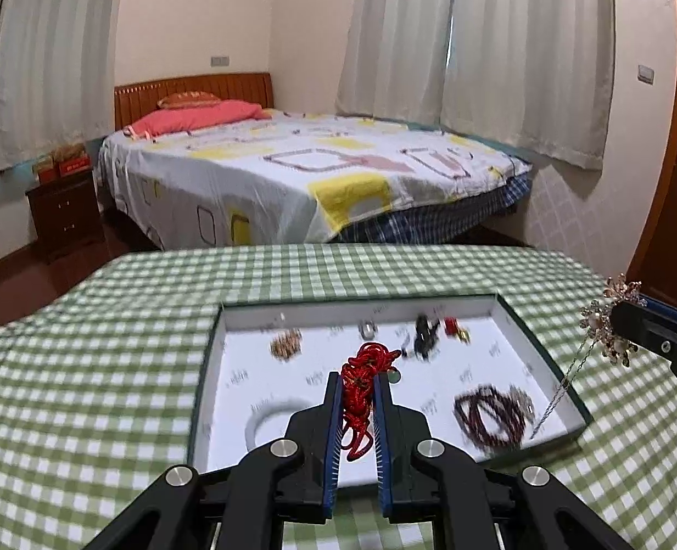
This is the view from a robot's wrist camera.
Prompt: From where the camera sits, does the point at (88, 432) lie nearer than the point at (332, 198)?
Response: yes

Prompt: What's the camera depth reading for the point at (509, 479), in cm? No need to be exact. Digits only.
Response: 6

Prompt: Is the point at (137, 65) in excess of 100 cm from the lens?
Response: yes

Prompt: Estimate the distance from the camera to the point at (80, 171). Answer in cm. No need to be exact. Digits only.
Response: 151

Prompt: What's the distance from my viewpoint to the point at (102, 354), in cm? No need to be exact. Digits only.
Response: 32

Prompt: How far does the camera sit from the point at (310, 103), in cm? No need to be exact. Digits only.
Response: 246

